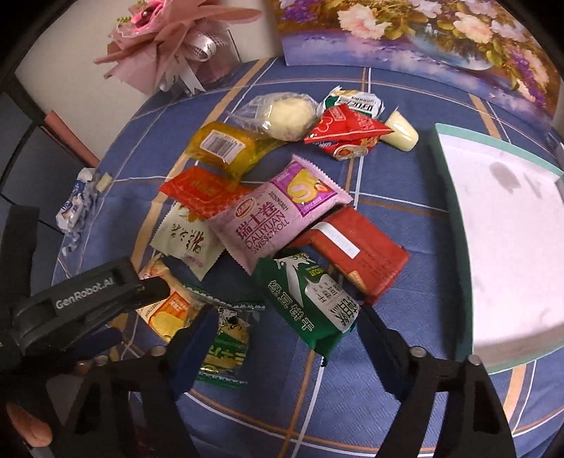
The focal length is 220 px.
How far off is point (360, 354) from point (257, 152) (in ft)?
0.656

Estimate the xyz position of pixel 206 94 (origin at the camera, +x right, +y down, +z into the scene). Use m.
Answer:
(-0.161, -0.311, 0.338)

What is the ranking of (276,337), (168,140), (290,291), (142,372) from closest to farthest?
(142,372), (290,291), (276,337), (168,140)

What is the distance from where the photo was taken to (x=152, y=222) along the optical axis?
0.232 m

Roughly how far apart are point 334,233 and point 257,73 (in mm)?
394

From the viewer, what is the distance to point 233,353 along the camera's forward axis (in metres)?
0.139

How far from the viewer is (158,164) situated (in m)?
0.279

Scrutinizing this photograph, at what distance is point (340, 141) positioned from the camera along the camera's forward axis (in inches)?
6.40

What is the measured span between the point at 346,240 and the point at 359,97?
0.609 feet

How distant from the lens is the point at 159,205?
240 millimetres

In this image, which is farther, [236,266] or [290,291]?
[236,266]

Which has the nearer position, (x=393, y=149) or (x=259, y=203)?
(x=259, y=203)

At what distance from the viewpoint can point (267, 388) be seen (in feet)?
0.463

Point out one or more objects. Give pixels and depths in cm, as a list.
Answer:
- pink packet (271, 218): 15.3 cm
- green packet (310, 299): 11.8 cm
- tray (455, 226): 13.9 cm

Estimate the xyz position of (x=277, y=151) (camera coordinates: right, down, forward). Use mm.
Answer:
(-9, -107, 222)

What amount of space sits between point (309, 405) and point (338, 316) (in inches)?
3.19

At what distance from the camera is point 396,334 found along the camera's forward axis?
80 millimetres

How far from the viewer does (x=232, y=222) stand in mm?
157
